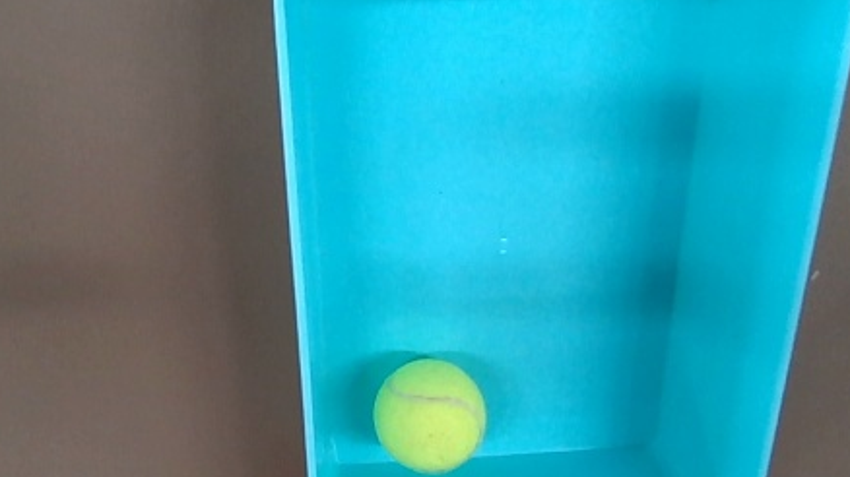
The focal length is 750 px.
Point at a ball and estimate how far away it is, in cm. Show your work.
Pixel: (431, 415)
Opposite edges: (394, 371), (465, 460)
Span in the image = √((465 - 394)² + (460 - 371)²) = 114 px
True span ≈ 6.4 cm
Distance from the camera = focal length · true span / span in the image = 750 · 6.4 / 114 = 42.1 cm
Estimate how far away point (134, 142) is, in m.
0.416
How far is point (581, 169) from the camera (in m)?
0.428
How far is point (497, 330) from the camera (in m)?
0.464
